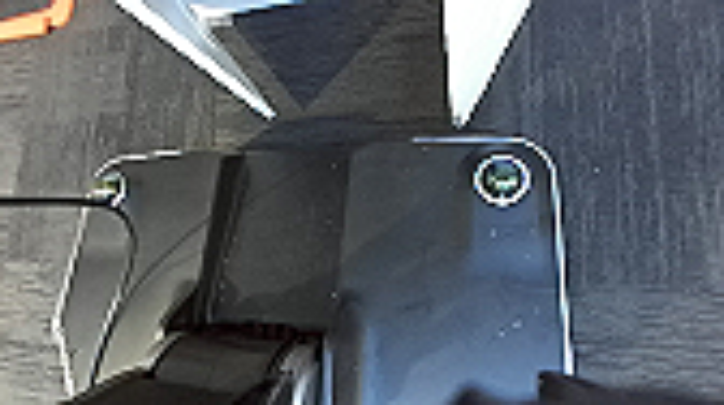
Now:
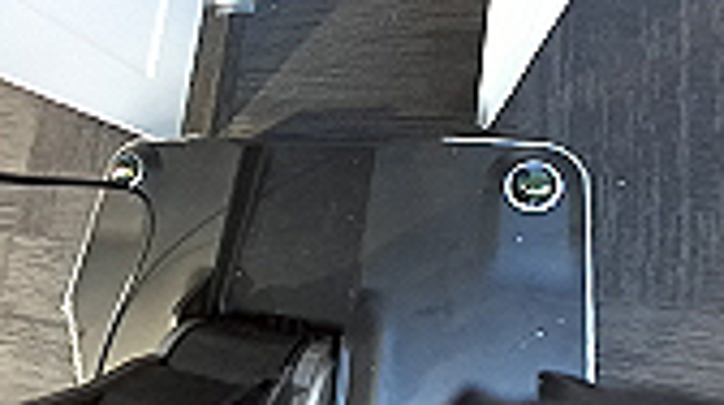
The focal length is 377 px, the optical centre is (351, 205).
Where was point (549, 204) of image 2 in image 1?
[518, 196]
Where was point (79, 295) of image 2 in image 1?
[67, 315]
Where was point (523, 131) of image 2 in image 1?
[499, 126]
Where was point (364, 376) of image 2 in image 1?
[350, 377]
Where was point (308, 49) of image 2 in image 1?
[287, 59]
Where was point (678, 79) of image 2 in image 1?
[644, 68]
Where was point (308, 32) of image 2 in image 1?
[286, 43]
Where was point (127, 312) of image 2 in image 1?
[115, 329]
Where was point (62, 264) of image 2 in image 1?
[54, 288]
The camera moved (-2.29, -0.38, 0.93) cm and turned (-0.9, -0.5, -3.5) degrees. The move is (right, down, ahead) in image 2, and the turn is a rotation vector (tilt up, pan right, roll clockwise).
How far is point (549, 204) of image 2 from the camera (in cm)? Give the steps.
Match in image 1: (518, 196)
Lens distortion: small
Corrected for the turn = (518, 196) rotated by (0.9, 0.5, 3.5) degrees = (522, 200)
Disparity in x = 522 − 549 = -27 px
Pixels from centre = 522 − 351 = 171 px
Depth = (focal length × move right − pixels from centre × move ahead) / disparity = (377 × (-2.29) − 171 × 0.93) / (-27) = (-863.33 − 159.03) / (-27) = -1022.36 / (-27) = 37.9 cm
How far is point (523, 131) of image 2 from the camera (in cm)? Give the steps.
Match in image 1: (499, 126)
Lens distortion: small
Corrected for the turn = (499, 126) rotated by (0.9, 0.5, 3.5) degrees = (508, 129)
Disparity in x = 508 − 523 = -15 px
Pixels from centre = 508 − 351 = 157 px
Depth = (focal length × move right − pixels from centre × move ahead) / disparity = (377 × (-2.29) − 157 × 0.93) / (-15) = (-863.33 − 146.01) / (-15) = -1009.34 / (-15) = 67.3 cm
